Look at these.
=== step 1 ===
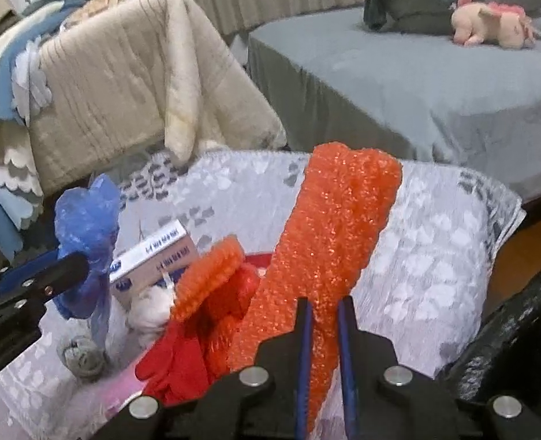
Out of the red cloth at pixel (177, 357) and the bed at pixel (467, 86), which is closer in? red cloth
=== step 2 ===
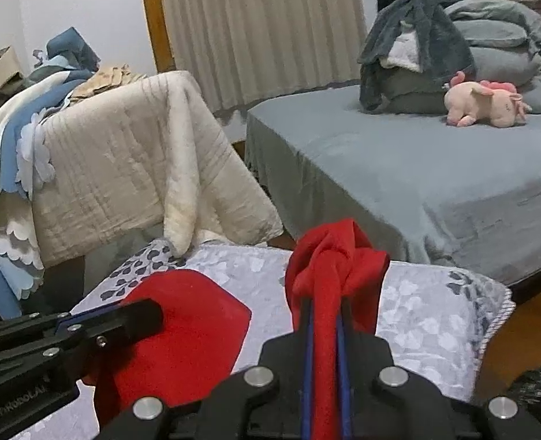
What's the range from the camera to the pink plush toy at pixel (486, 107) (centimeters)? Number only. 98.4
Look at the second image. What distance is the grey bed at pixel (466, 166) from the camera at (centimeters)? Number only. 74.9
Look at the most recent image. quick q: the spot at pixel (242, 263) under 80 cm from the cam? yes
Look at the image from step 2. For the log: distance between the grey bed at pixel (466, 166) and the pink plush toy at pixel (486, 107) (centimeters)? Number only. 42.7
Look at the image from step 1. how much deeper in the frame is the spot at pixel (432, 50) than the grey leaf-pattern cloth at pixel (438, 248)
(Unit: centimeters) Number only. 63.0
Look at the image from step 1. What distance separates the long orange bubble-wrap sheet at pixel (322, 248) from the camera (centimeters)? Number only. 14.0
